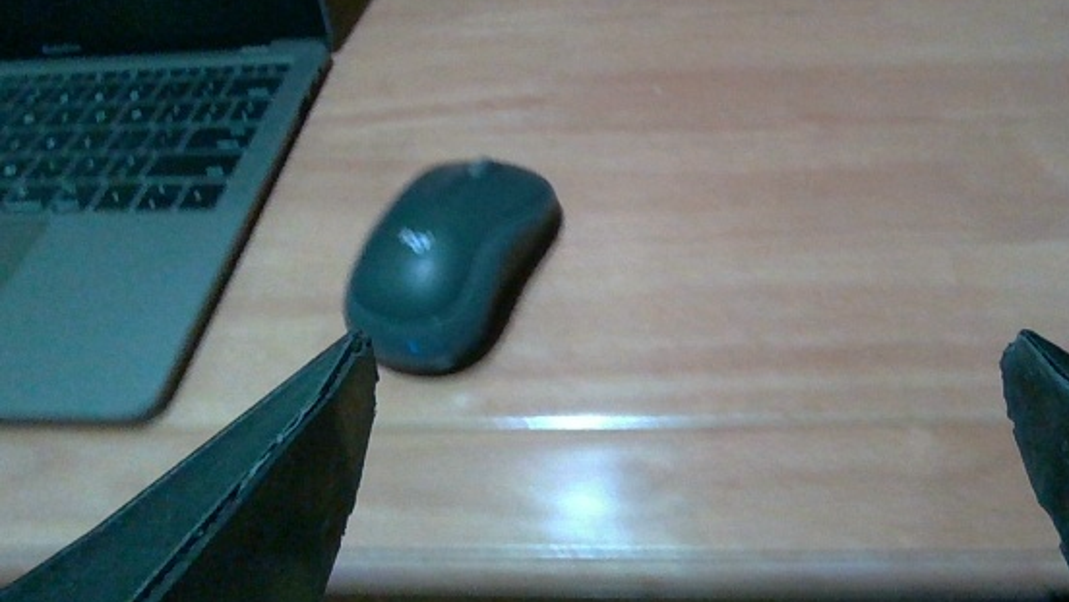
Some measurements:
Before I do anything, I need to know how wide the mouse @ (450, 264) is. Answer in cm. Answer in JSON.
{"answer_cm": 5.9}

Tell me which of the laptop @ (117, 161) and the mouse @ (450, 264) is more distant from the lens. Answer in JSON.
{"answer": "laptop"}

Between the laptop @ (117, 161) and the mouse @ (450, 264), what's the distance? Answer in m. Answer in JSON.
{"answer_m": 0.195}

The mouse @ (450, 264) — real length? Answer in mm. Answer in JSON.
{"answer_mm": 89}

